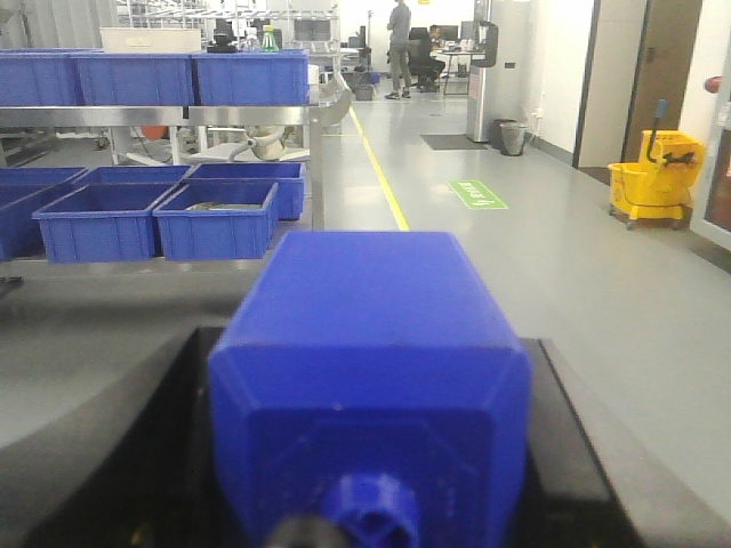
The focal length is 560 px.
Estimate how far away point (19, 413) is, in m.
1.65
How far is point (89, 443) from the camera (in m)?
0.07
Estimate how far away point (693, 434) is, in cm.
169.9
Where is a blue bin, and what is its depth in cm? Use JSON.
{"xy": [369, 368], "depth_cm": 7.4}
